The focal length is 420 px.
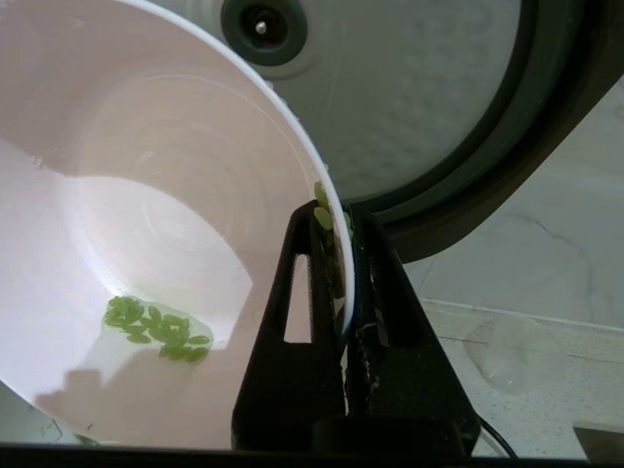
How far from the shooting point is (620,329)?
476 millimetres

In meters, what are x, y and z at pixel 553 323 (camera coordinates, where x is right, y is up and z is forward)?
(0.264, -0.098, 0.469)

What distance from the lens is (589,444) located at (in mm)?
431

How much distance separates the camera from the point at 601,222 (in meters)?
0.406

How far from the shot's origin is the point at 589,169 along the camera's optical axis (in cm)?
37.9

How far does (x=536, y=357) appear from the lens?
0.481m

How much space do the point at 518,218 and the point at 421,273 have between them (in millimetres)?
105

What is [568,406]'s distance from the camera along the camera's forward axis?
462 millimetres

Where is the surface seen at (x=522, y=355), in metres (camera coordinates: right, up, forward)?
(0.237, -0.137, 0.480)

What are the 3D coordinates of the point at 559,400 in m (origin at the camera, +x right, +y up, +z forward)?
(0.270, -0.181, 0.466)

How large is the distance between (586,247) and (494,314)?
111mm

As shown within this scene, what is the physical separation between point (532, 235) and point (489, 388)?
0.571ft

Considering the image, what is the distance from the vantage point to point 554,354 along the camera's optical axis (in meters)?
0.485

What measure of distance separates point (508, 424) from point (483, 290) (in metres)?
0.135

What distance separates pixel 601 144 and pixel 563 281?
0.476 feet

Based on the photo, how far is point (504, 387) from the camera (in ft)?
1.518

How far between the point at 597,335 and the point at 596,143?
233 mm

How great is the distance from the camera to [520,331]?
0.471 metres
